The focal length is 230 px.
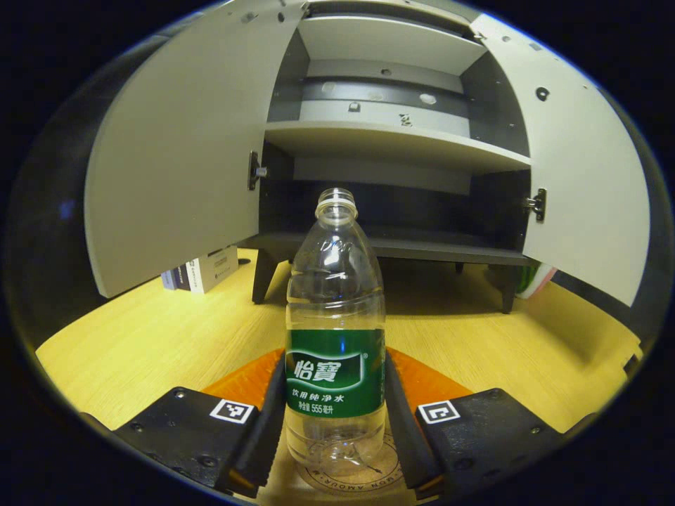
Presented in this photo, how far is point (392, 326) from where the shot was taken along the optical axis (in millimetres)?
349

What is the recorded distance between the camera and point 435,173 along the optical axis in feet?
1.632

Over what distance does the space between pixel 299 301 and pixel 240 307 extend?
0.319 m

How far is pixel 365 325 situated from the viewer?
111 millimetres

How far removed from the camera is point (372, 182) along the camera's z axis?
0.520 metres

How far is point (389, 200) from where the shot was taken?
53.0 cm

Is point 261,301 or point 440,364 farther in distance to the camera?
point 261,301

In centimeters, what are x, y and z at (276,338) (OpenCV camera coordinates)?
(-9.2, 14.6, 30.7)

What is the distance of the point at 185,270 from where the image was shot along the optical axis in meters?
0.407

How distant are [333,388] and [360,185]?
0.509 m

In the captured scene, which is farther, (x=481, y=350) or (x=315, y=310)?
(x=481, y=350)

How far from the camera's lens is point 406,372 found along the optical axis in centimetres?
10.5

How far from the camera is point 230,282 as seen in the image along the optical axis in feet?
1.574

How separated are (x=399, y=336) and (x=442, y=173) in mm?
449

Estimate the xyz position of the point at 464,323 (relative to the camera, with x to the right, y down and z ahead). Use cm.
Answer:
(23.1, 14.5, 34.4)

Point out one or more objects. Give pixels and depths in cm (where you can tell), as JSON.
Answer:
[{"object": "small box", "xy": [204, 268], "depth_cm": 42.3}, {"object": "grey cabinet", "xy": [394, 140]}, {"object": "table", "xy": [155, 337], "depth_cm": 24.9}, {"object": "clear bottle", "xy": [335, 295]}, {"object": "round coaster", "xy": [374, 474]}]

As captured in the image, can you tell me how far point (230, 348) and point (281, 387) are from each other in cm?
22.0

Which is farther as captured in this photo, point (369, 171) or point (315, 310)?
point (369, 171)
